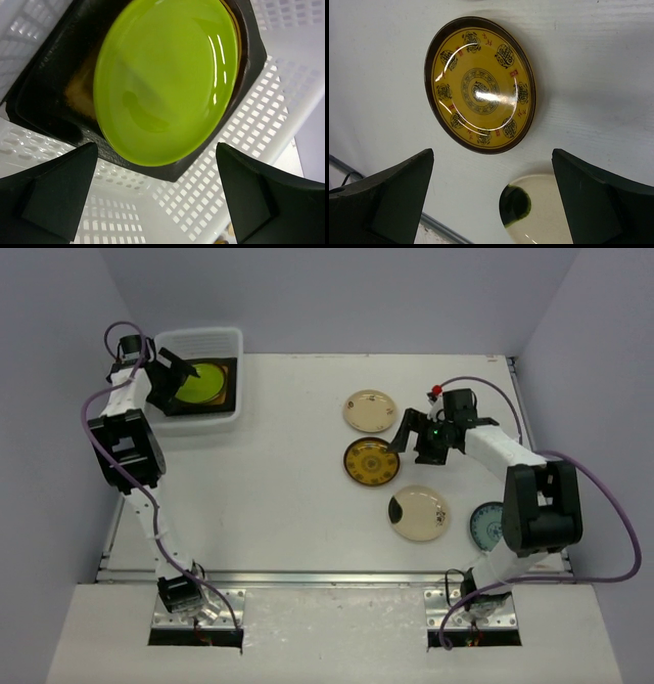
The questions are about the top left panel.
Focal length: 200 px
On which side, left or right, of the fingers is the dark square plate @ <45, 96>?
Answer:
left
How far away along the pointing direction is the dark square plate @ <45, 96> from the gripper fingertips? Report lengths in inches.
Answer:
0.7 in
